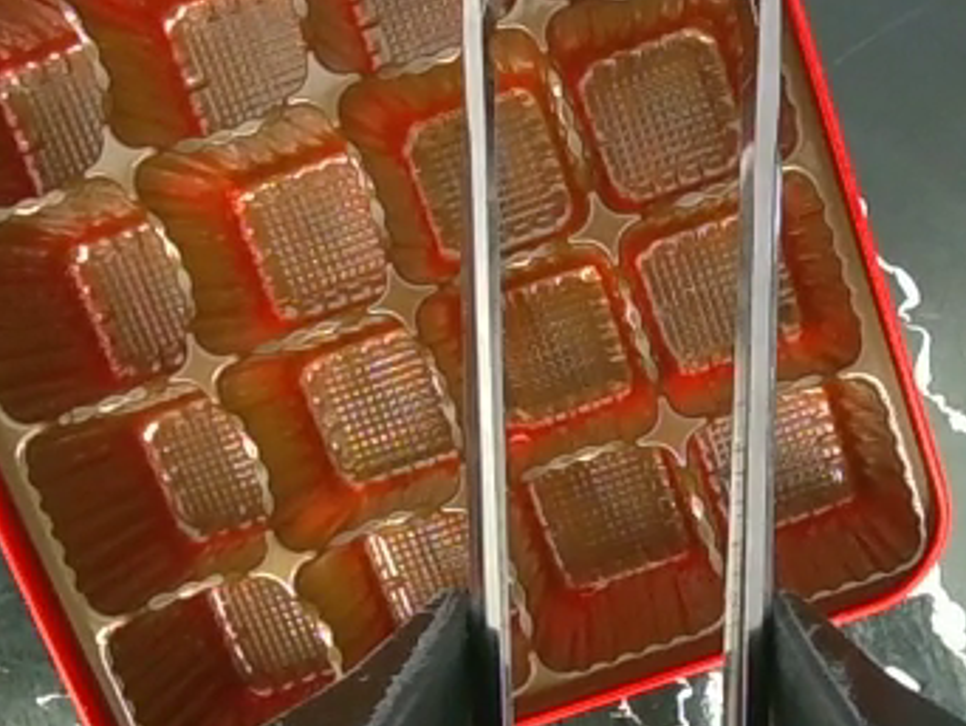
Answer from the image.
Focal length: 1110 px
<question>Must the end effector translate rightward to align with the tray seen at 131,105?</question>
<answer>Nope</answer>
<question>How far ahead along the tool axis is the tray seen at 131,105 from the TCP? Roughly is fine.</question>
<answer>12 cm ahead.</answer>
